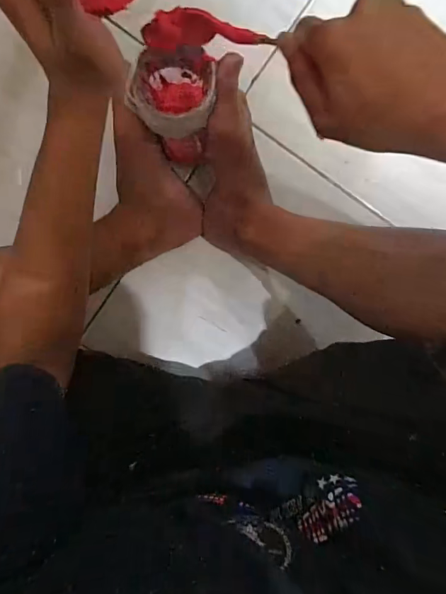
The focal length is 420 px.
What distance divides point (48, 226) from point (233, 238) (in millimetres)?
231

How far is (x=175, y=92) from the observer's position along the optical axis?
49.3 centimetres

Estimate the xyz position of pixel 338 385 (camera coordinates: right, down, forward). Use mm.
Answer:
(117, 89, 422)

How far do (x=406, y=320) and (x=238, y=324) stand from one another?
0.888ft

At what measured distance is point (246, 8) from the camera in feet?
1.895

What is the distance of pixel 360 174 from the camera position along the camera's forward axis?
0.594 metres

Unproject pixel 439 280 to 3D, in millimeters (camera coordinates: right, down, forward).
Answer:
(181, -14, 347)

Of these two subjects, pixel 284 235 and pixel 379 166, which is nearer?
pixel 284 235

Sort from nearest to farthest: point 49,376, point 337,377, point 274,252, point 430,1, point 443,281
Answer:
1. point 443,281
2. point 49,376
3. point 337,377
4. point 274,252
5. point 430,1

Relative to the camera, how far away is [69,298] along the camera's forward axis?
0.382 metres

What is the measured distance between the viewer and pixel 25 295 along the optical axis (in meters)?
0.362

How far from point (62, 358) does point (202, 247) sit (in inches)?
10.58

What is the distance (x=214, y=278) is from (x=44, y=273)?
275 millimetres

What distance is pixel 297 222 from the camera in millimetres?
438

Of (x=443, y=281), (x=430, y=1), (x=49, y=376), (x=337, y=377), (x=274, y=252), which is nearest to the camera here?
(x=443, y=281)

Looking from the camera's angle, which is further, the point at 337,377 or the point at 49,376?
the point at 337,377

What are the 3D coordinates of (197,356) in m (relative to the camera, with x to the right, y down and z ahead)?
(-0.038, 0.086, 0.609)

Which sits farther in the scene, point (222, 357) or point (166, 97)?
point (222, 357)

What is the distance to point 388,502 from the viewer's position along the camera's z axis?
1.184ft

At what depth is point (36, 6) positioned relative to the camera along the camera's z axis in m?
0.249

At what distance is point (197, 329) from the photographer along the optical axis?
60.9 centimetres

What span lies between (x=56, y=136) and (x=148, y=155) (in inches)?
7.00

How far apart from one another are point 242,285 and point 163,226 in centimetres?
14.3
